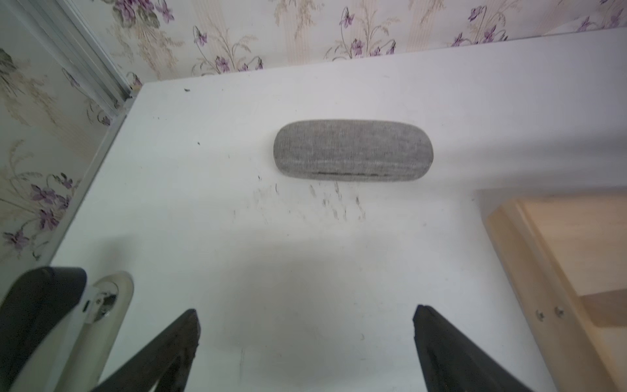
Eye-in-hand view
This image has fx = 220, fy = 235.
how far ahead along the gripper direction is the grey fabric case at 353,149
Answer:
The grey fabric case at 353,149: 14.3 centimetres.
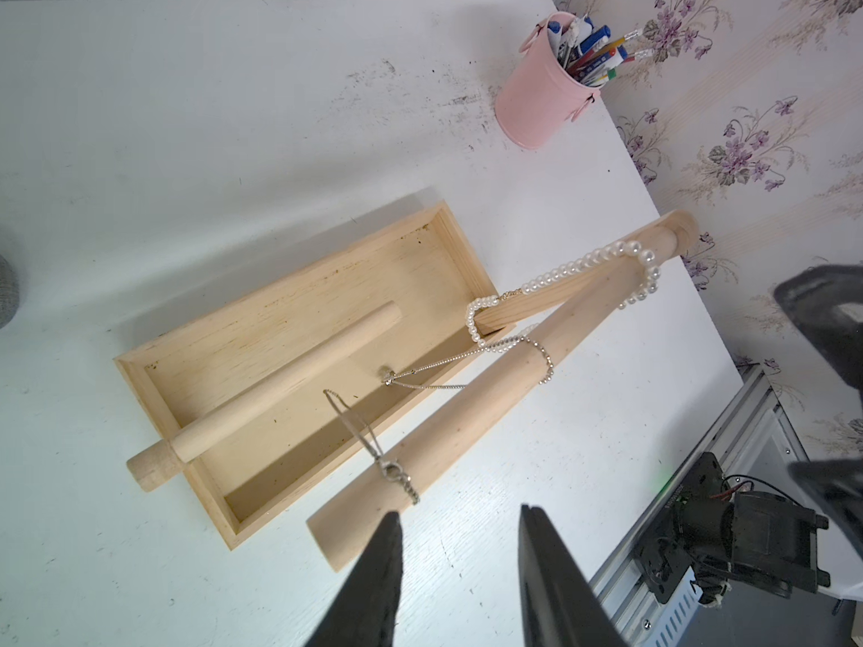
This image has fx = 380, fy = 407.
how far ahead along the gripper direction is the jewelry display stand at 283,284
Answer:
The jewelry display stand at 283,284: 23.4 centimetres.
